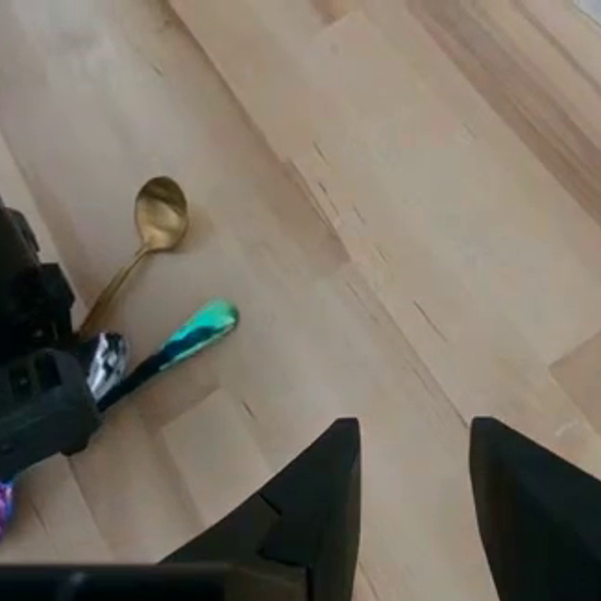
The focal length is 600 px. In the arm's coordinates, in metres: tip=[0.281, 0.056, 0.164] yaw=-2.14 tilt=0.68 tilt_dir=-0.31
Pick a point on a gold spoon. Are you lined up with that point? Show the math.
Gold spoon: at (159, 206)
Going straight down, the gripper lands at: (470, 487)
Gap right in the picture ≈ -0.160 m
Gap up in the picture ≈ 0.149 m
Picture right, in the arm's axes = (cos(yaw), sin(yaw)) = (cos(-2.14), sin(-2.14)) = (-0.539, -0.842)
Picture up, in the arm's axes = (-sin(yaw), cos(yaw)) = (0.842, -0.539)
Move = gap right × picture right + gap up × picture up = -0.160 × (-0.539, -0.842) + 0.149 × (0.842, -0.539) = (0.212, 0.054) m
Goal = tip + move = (0.281, 0.056) + (0.212, 0.054) = (0.493, 0.110) m
Distance to move = √(0.212² + 0.054²) = 0.219 m
Lined up (within 0.02 m)? 0.219 ≥ 0.02, so no
